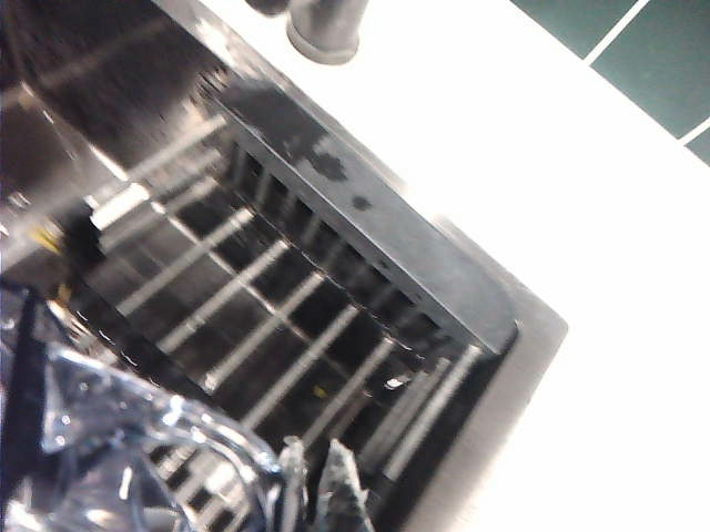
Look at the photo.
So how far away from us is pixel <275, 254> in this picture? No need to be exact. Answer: ~0.33 m
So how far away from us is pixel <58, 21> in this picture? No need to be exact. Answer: ~0.37 m
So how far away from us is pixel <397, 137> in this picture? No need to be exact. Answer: ~0.32 m
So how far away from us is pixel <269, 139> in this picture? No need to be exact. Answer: ~0.28 m
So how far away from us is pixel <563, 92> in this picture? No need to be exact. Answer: ~0.32 m
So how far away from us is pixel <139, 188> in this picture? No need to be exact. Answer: ~0.27 m
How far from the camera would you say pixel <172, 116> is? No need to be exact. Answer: ~0.36 m
